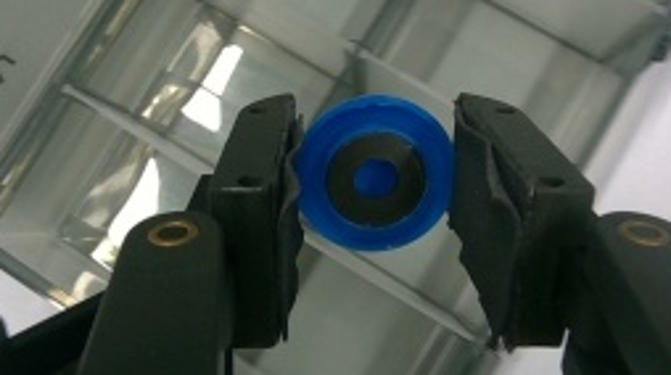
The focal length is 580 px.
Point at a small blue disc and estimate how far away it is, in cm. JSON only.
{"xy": [373, 162], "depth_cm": 9.6}
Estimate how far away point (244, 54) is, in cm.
19.5
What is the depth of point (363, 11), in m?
0.19
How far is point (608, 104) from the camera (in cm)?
18.6
